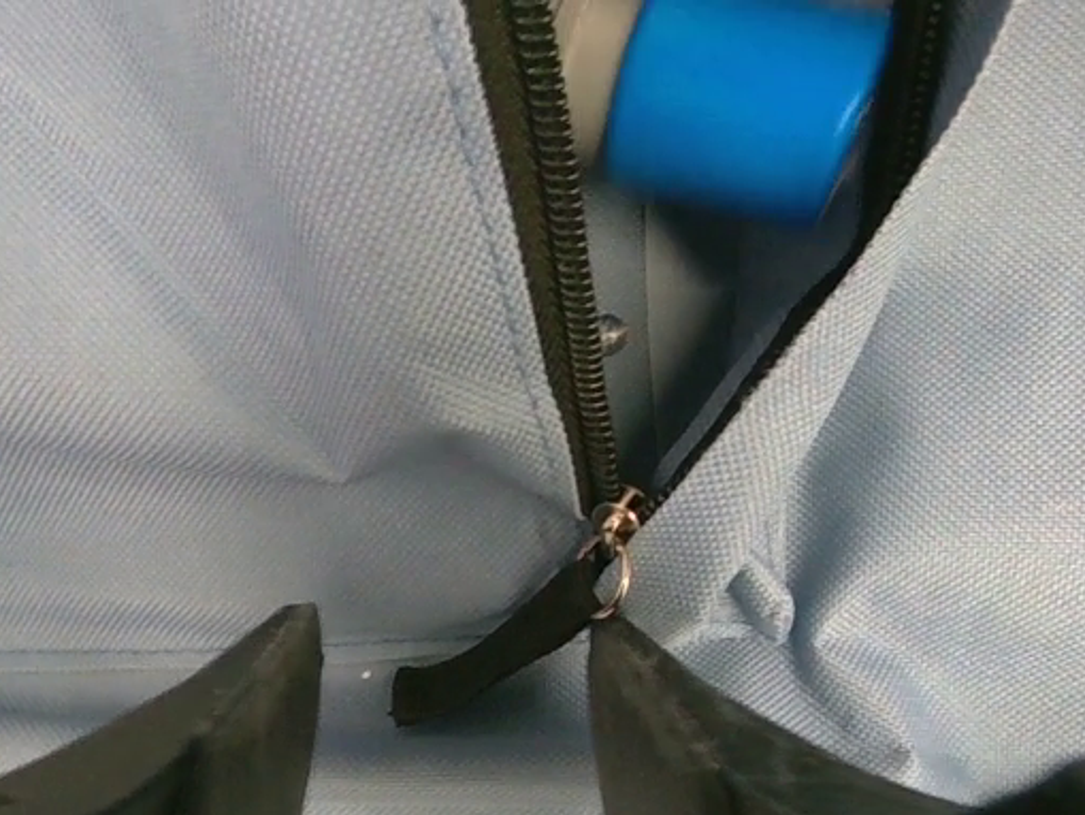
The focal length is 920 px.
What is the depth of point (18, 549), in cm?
15.5
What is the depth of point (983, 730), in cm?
14.8
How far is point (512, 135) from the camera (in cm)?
9.9
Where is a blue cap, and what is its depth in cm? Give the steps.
Pixel: (747, 80)
Edges: (619, 77), (860, 120)
Apparent size = sqrt((860 - 619)^2 + (120 - 77)^2) = 245 px
Actual size: about 3.1 cm
Depth = focal length * actual size / apparent size = 920 * 3.1 / 245 = 11.6 cm
